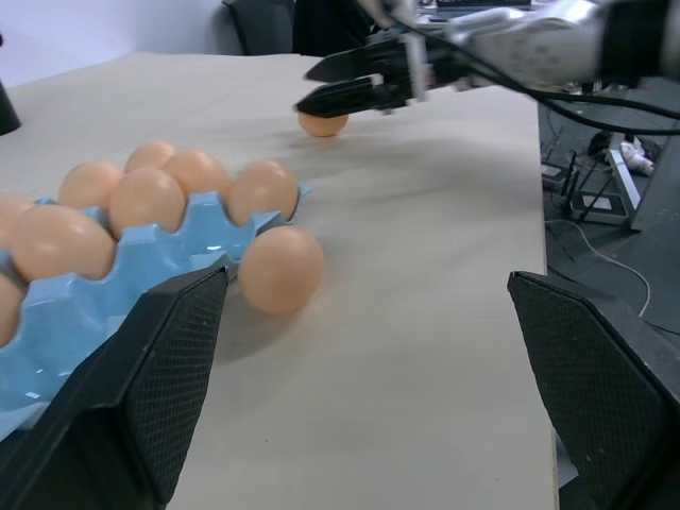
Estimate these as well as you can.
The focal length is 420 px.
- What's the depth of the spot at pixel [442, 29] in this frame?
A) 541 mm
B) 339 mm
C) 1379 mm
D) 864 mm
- B
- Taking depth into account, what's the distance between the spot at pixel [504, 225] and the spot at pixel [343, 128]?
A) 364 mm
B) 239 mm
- B
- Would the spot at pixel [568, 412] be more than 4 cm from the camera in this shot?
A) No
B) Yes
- B
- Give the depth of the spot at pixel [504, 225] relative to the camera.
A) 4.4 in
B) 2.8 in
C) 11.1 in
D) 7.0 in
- C
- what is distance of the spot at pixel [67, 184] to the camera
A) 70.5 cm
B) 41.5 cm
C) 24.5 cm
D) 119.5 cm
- C
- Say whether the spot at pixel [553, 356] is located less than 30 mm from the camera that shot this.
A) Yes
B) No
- B
